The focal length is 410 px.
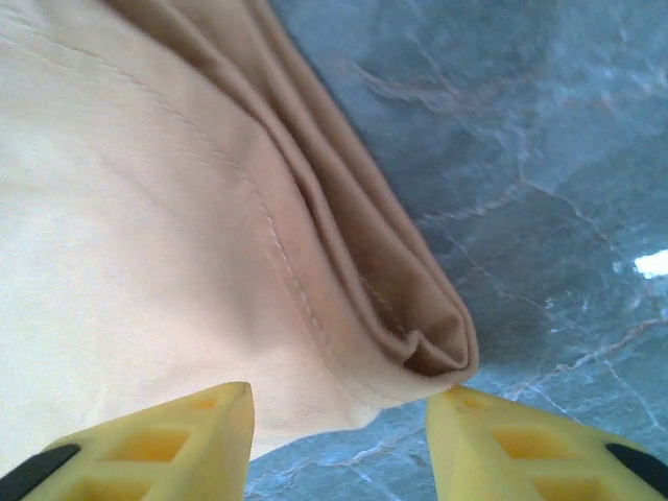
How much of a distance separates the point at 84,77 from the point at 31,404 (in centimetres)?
12.5

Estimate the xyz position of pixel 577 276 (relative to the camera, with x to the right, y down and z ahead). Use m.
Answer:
(0.049, 0.006, 0.083)

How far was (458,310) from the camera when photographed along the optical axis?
0.295 ft

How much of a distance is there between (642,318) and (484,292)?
0.031 m

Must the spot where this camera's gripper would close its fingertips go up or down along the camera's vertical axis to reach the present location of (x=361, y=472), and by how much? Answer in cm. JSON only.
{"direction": "down", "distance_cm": 3.5}

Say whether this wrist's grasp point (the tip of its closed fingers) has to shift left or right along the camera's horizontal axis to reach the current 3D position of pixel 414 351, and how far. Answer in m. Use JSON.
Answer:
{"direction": "right", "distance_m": 0.017}

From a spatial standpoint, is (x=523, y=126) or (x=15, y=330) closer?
(x=523, y=126)

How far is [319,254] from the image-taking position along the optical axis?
0.291ft

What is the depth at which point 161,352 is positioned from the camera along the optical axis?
120 millimetres

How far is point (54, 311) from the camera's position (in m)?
0.126

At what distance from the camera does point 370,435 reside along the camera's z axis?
0.389ft

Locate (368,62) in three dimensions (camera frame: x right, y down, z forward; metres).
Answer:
(0.006, -0.034, 0.075)

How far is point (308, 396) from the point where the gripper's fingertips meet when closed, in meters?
0.020

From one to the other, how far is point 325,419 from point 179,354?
46 millimetres

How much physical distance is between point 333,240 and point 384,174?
0.017 m

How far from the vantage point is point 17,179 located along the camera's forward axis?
0.103m

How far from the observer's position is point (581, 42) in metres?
0.066

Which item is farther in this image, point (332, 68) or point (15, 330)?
point (15, 330)

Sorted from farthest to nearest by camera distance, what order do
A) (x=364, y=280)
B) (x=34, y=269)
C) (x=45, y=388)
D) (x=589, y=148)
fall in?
(x=45, y=388) > (x=34, y=269) > (x=364, y=280) > (x=589, y=148)

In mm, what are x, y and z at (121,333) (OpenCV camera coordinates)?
(-65, 26, 122)

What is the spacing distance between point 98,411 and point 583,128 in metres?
0.163

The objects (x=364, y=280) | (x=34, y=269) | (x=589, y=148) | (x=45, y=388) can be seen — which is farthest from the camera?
(x=45, y=388)

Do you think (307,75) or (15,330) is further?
(15,330)

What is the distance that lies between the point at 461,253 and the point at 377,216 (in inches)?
0.78

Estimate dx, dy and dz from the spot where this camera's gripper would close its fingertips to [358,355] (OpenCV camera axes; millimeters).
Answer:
(4, -10, 2)

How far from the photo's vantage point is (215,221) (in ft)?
0.310

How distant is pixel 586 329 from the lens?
87 mm
